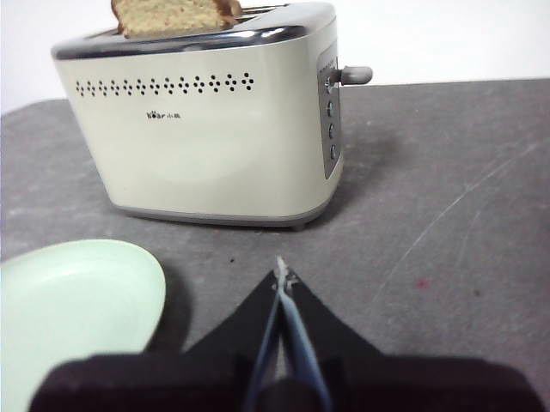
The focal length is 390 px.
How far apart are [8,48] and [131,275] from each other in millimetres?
883

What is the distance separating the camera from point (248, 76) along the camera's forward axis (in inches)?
11.26

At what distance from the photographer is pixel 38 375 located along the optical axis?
0.835ft

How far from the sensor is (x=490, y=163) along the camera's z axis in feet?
1.41

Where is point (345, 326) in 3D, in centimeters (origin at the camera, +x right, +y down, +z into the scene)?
(1.5, 2.9, 9.2)

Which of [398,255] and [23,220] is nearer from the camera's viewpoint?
[398,255]

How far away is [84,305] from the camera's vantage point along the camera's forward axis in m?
0.30

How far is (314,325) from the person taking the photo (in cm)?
9.1

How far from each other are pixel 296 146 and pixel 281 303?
0.22 m

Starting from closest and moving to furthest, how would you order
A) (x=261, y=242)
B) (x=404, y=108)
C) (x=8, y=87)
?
1. (x=261, y=242)
2. (x=404, y=108)
3. (x=8, y=87)

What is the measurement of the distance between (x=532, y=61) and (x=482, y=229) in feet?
1.53

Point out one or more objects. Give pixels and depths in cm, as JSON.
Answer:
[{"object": "plate", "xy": [70, 309], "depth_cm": 30.1}]

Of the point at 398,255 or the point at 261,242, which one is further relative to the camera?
the point at 261,242

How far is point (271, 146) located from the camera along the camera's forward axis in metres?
0.31

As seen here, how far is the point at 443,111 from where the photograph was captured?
1.897 feet

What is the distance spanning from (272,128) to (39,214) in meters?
0.33

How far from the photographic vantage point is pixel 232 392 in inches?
2.08

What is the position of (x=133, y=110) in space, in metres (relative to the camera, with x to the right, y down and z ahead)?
(-0.125, -0.080, 0.328)
